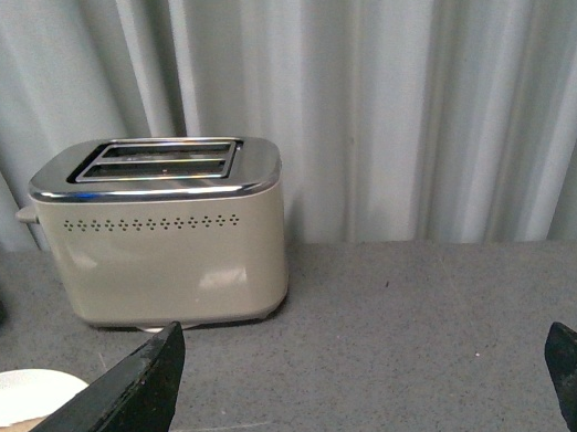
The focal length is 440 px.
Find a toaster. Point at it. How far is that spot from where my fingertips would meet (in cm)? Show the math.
Where the fingertips would meet: at (354, 334), depth: about 10.0 cm
Toaster: at (163, 227), depth: about 43.1 cm
Ahead = object depth - fingertip depth = 43.1 - 10.0 = 33.1 cm
Right of the fingertips: about -16.2 cm
Down from the fingertips: about -3.0 cm
Straight-line distance = sqrt(ahead^2 + right^2 + down^2) = sqrt(33.1^2 + (-16.2)^2 + (-3.0)^2) = 37.0 cm
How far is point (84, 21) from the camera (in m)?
0.53
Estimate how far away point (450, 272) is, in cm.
61.3
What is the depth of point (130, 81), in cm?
57.7
